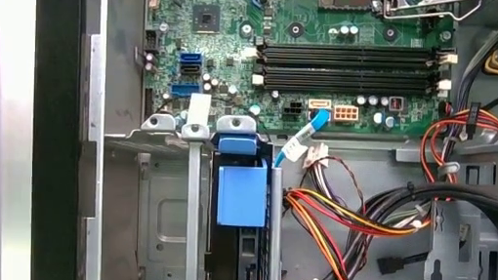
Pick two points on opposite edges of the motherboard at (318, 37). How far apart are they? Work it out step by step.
Real size ≈ 24.2 cm
Edge pixels: (146, 35), (451, 40)
Apparent size = √((451 − 146)² + (40 − 35)²) = 305 px
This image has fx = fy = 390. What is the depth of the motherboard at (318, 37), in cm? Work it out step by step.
Distance = focal length × real size / apparent size = 390 × 24.2 / 305 = 30.9 cm
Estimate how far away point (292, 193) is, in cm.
28.3
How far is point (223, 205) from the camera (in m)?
0.171
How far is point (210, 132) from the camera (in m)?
0.173
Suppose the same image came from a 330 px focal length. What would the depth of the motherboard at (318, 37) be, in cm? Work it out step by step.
Distance = focal length × real size / apparent size = 330 × 24.2 / 305 = 26.2 cm
